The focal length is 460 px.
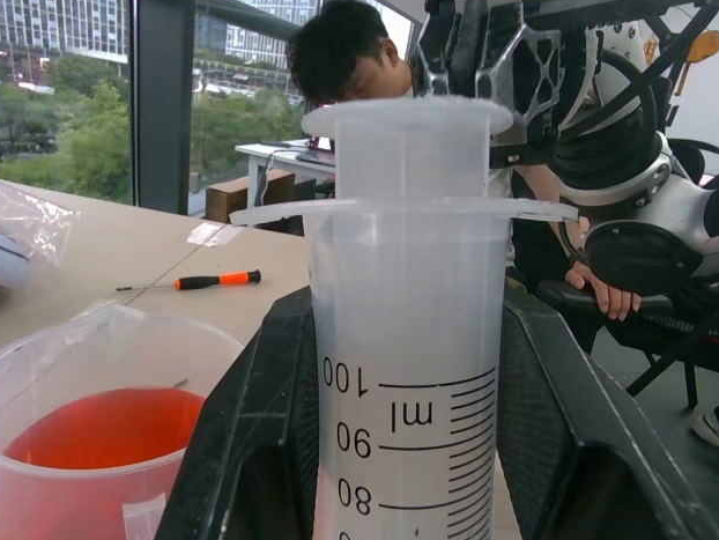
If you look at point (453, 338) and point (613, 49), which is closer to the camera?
point (453, 338)

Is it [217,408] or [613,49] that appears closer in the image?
[217,408]

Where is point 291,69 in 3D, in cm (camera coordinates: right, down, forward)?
(-13.3, -39.4, 90.3)

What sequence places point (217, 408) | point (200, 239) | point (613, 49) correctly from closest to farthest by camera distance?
point (217, 408)
point (613, 49)
point (200, 239)

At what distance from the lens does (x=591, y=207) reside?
0.957ft

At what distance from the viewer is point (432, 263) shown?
2.79 inches

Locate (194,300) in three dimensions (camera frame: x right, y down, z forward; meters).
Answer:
(-0.166, 0.031, 0.463)

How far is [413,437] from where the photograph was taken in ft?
0.245

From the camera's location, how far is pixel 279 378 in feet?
0.219

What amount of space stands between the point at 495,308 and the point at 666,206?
0.847ft

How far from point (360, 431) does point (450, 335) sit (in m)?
0.022

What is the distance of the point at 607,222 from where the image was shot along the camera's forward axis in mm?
290

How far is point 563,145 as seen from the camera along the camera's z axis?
266mm

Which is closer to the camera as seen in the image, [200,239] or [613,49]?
[613,49]

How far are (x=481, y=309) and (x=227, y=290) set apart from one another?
0.448 metres

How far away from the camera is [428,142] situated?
7.2cm

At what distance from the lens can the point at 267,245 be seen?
63.1 cm

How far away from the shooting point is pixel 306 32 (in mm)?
886

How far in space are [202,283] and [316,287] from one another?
1.419 ft

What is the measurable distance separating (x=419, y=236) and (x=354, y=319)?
0.056 ft

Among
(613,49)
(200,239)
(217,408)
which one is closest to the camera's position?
(217,408)

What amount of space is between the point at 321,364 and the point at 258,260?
1.674 ft

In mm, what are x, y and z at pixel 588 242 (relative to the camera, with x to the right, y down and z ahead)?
(149, -18, 300)
